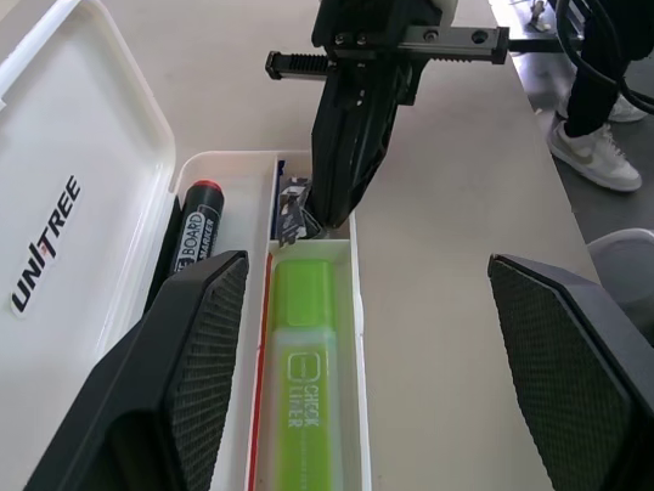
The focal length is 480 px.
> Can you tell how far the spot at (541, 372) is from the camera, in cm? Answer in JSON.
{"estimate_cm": 8.1}
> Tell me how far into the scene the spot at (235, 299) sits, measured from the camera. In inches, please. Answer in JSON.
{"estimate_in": 3.8}
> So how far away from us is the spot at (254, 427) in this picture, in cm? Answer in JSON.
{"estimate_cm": 15.6}
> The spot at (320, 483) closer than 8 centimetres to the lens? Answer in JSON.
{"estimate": false}
